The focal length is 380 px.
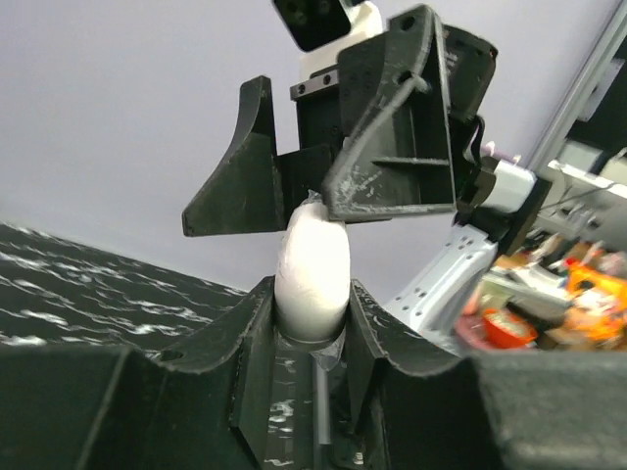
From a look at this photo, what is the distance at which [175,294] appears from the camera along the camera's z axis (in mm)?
667

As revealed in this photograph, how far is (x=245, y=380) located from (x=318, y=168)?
179 millimetres

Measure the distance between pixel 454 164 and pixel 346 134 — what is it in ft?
0.448

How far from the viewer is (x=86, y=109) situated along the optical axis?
2.236 feet

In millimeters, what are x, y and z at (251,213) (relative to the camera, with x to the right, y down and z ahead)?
(-37, -15, 225)

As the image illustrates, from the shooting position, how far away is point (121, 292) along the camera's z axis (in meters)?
0.624

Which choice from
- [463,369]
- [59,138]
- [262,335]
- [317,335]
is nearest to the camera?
[463,369]

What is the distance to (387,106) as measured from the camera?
165mm

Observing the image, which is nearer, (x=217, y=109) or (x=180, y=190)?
(x=217, y=109)

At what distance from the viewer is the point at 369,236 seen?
0.810 m

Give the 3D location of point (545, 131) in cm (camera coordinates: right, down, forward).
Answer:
(43.6, -20.2, 71.5)

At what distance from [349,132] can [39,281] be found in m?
0.585

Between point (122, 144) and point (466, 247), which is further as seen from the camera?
point (122, 144)

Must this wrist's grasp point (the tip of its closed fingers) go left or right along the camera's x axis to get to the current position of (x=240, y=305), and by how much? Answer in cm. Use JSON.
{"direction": "left", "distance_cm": 2.0}

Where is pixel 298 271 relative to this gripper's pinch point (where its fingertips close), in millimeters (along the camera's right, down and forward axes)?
(-3, -9, -32)

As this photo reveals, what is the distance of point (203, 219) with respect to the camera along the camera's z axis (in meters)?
0.197

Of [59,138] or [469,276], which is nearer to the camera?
[469,276]

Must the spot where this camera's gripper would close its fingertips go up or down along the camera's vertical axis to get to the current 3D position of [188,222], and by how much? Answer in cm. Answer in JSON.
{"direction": "up", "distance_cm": 2.7}

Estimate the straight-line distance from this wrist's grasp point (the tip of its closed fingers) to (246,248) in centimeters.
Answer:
66.2

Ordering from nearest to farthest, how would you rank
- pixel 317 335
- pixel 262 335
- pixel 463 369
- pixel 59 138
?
pixel 463 369 → pixel 262 335 → pixel 317 335 → pixel 59 138

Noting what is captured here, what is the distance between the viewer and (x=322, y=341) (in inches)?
4.68

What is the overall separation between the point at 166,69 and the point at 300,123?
0.523 metres

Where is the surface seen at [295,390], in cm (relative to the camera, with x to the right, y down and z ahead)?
(-2.9, 22.4, 56.4)

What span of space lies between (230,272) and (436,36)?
0.678 metres

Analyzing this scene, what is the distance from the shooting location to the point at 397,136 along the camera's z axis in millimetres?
176

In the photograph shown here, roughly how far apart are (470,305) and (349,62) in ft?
2.781

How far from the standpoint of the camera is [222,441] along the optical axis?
0.063 meters
